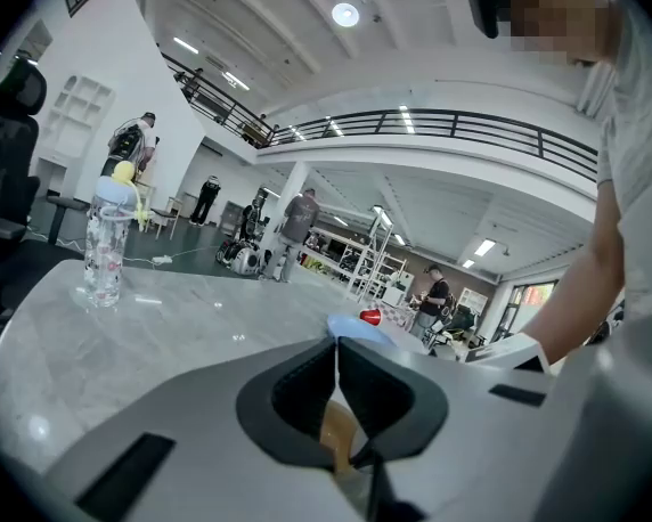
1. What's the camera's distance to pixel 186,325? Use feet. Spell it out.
One foot
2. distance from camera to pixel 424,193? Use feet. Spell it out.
Nine feet
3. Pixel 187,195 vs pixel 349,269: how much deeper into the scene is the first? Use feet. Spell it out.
Five feet
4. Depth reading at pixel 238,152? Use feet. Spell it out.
Thirteen feet
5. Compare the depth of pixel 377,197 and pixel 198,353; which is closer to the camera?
Pixel 198,353
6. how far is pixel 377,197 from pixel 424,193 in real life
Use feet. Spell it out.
Five feet
